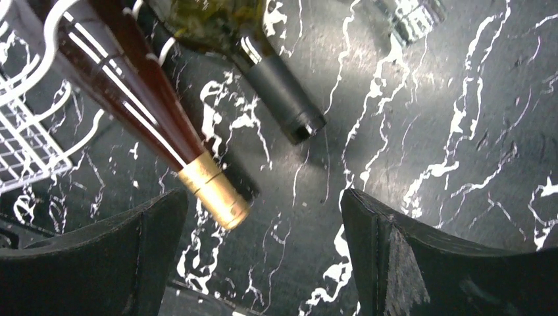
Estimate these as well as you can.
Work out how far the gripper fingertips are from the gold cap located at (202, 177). 87 mm
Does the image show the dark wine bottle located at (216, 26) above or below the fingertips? Above
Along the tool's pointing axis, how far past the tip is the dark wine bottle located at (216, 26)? 93 mm
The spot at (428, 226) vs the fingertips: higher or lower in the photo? Lower
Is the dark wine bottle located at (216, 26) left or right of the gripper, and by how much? Left by 30 mm
